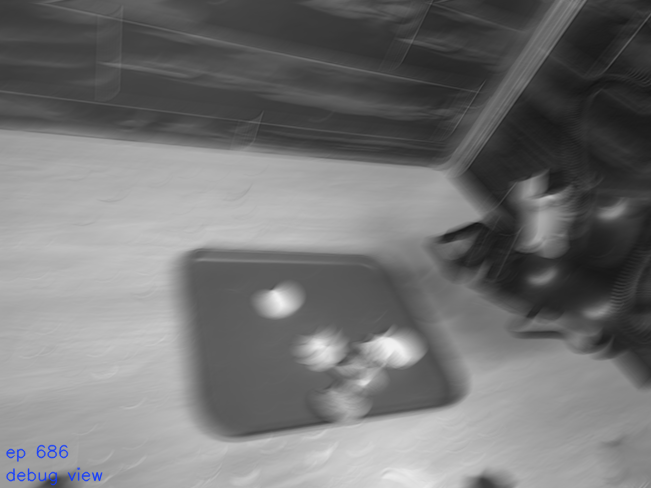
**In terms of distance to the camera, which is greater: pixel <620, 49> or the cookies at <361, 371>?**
Pixel <620, 49>.

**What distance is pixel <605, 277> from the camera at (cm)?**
39.2 cm.

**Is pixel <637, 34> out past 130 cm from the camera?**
No.

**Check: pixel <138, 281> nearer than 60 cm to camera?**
Yes.

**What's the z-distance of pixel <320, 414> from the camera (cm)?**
39.6 cm.

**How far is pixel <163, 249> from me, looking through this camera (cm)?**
45.8 cm.

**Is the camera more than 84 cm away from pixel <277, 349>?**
No.

